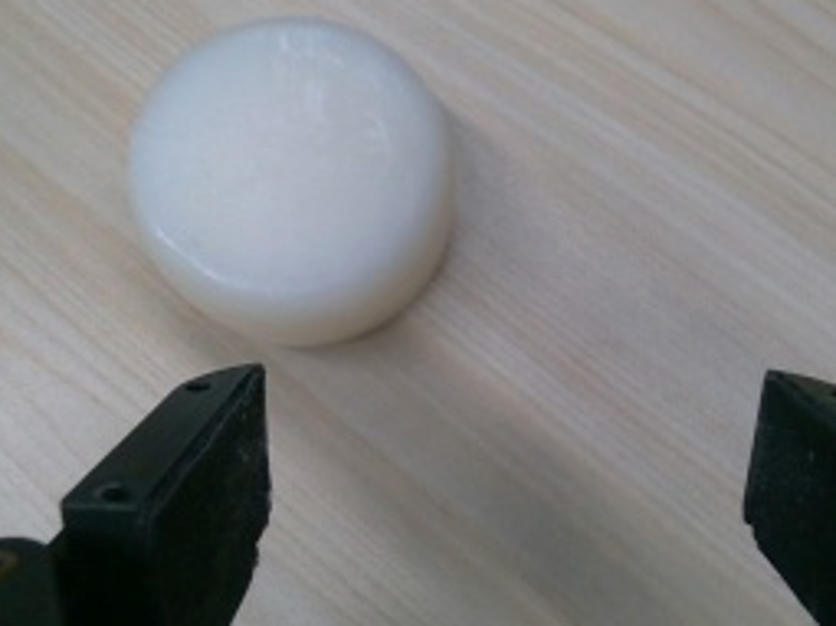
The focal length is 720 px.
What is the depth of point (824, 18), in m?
0.18
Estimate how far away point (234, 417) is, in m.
0.09
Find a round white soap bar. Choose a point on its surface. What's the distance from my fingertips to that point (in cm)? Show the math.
Where the fingertips would meet: pixel (494, 398), depth ≈ 11.2 cm
Round white soap bar: pixel (293, 175), depth ≈ 13.5 cm
Ahead = object depth − fingertip depth = 13.5 − 11.2 = 2.3 cm
Right of the fingertips ≈ -3.6 cm
Down from the fingertips ≈ -4.1 cm
Distance = √(ahead² + right² + down²) = √(2.3² + (-3.6)² + (-4.1)²) = 5.9 cm
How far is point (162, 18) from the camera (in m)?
0.18
